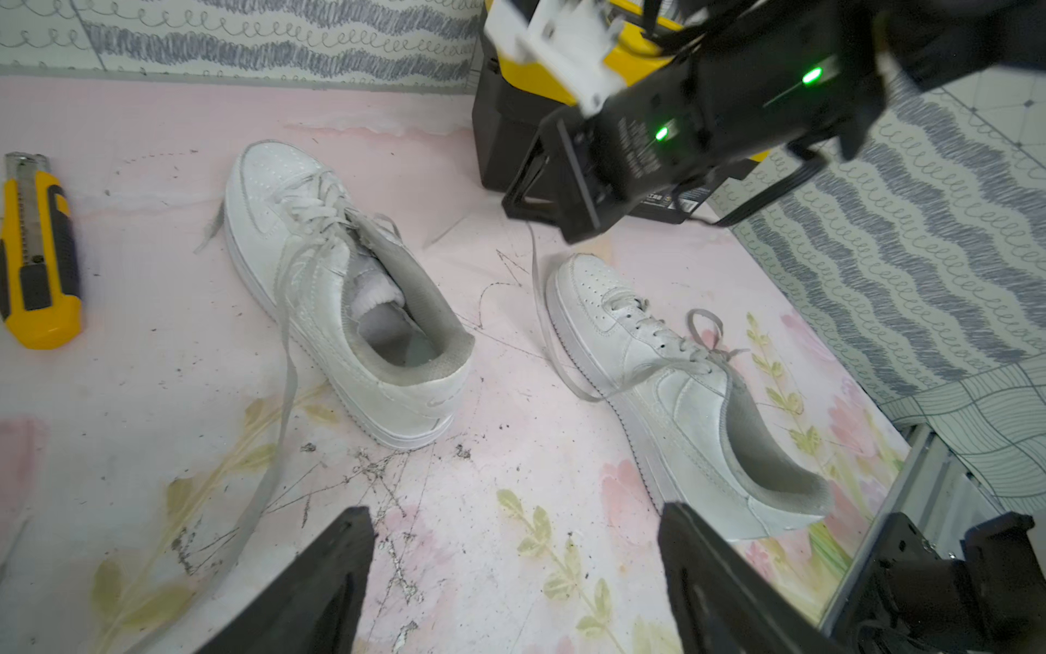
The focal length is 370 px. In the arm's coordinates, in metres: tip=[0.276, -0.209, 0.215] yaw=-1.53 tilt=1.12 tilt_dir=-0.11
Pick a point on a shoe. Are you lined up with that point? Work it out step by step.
Shoe: at (710, 457)
Going straight down, the gripper lands at: (425, 574)
Gap right in the image ≈ 0.190 m
Gap up in the image ≈ 0.067 m
Image right, in the arm's axes = (cos(yaw), sin(yaw)) = (cos(-1.53), sin(-1.53)) = (0.041, -0.999)
Image up, in the arm's axes = (-sin(yaw), cos(yaw)) = (0.999, 0.041)
Move = gap right * image right + gap up * image up = 0.190 * (0.041, -0.999) + 0.067 * (0.999, 0.041) = (0.075, -0.187) m
New position = tip + move = (0.276, -0.209) + (0.075, -0.187) = (0.351, -0.396) m
Length of the move = sqrt(0.075^2 + (-0.187)^2) = 0.201 m
Lined up (within 0.02 m)? 0.201 >= 0.02, so no
